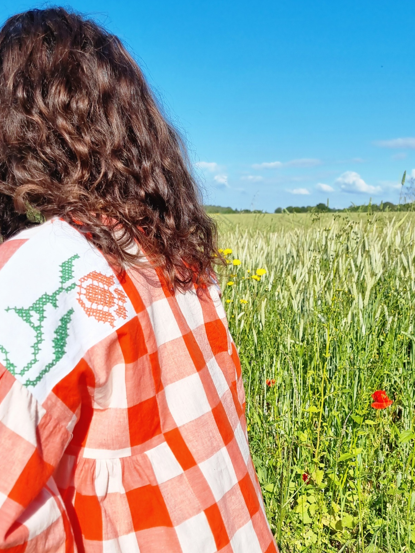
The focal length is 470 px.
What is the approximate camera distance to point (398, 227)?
3354 mm

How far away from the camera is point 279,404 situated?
1877 mm

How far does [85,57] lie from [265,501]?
1430mm

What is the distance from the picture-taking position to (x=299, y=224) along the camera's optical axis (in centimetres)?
453

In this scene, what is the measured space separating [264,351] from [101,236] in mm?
1394

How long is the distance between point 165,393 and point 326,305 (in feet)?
4.91

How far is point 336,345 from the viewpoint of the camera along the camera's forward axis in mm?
1952

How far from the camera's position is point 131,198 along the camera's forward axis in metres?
0.84

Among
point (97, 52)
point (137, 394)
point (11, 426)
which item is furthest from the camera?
point (97, 52)

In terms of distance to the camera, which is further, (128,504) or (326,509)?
(326,509)

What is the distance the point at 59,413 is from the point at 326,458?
4.86 feet

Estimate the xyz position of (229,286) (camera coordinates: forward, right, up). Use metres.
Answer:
(2.65, 0.12, -0.06)

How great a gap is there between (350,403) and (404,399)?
0.20 meters

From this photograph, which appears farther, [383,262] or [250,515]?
[383,262]

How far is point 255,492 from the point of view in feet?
2.95

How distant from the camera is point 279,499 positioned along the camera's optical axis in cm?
160

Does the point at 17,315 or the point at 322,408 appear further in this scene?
the point at 322,408

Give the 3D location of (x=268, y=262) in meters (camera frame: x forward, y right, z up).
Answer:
(3.22, 0.42, 0.09)

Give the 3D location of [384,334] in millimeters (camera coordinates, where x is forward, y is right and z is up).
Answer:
(2083, 781, -255)

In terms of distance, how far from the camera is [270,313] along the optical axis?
2236mm

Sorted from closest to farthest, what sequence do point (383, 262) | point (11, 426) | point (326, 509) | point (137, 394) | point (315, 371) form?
point (11, 426), point (137, 394), point (326, 509), point (315, 371), point (383, 262)

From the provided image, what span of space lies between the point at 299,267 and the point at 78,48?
6.39 feet

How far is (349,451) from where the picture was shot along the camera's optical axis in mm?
1644
